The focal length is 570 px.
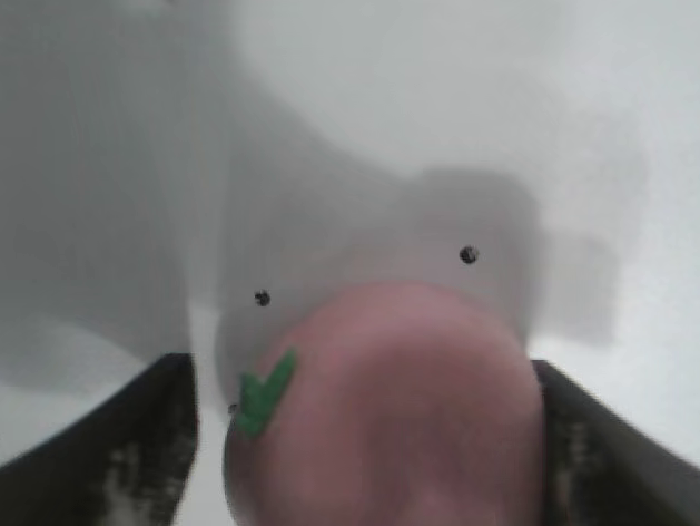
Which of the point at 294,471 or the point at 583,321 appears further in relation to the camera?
the point at 583,321

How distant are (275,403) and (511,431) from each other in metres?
0.040

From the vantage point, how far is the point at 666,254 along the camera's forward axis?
11.8 centimetres

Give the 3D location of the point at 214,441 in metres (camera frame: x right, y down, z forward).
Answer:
(-0.031, 0.041, 0.132)

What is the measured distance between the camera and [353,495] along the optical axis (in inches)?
3.59

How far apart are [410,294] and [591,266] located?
0.140 ft

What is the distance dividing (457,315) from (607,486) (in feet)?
0.111

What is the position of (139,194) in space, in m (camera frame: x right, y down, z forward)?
(-0.044, -0.014, 0.120)

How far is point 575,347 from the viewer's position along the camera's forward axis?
0.123 metres

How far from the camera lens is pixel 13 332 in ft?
0.421

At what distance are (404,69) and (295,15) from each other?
0.077 feet

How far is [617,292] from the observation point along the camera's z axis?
0.395 ft

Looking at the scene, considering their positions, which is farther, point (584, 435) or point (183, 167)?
point (183, 167)

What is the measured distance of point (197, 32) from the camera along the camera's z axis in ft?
0.368

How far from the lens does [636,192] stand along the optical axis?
115mm

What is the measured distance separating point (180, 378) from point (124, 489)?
0.082ft

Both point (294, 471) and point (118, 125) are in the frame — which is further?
point (118, 125)

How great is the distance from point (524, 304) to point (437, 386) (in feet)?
0.125

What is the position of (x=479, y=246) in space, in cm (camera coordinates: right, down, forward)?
(2.7, -0.3, 12.0)

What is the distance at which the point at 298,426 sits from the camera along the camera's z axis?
0.303ft

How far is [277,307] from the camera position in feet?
0.407
